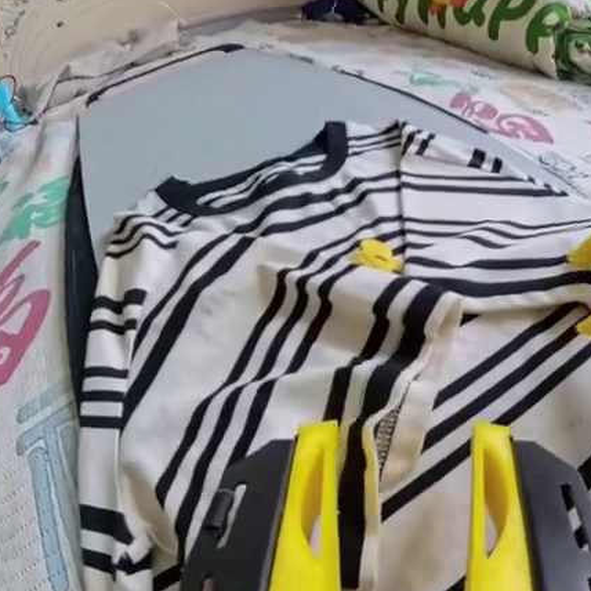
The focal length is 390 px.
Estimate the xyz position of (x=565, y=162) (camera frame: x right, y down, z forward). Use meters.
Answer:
(0.451, -0.274, 0.583)

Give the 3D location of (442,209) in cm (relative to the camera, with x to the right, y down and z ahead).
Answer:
(16.8, -11.0, 45.0)

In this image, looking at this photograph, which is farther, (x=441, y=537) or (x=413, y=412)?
(x=413, y=412)

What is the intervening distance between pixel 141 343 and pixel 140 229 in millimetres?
181

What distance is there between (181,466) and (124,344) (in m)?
0.149

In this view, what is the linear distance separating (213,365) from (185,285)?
0.111 meters

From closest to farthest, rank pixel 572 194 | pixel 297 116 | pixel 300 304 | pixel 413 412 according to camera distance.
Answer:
1. pixel 413 412
2. pixel 300 304
3. pixel 572 194
4. pixel 297 116

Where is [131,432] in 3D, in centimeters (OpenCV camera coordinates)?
(-14.4, 10.5, 31.0)

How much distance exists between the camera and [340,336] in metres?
0.335

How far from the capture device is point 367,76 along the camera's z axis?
0.936m

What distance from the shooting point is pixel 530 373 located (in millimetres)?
283

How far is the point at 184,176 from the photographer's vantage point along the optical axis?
1.961 ft

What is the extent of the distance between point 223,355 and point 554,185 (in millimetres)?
530

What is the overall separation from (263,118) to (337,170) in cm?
28.5

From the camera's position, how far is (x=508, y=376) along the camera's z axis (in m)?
0.285

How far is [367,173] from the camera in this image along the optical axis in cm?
51.8

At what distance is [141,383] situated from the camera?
1.121ft

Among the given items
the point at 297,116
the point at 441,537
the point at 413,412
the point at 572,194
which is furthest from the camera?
the point at 297,116

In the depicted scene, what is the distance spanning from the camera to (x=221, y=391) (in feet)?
1.044

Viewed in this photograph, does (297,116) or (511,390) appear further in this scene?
(297,116)

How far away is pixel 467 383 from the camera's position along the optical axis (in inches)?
11.30

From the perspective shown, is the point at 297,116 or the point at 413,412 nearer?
the point at 413,412

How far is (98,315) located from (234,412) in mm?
212
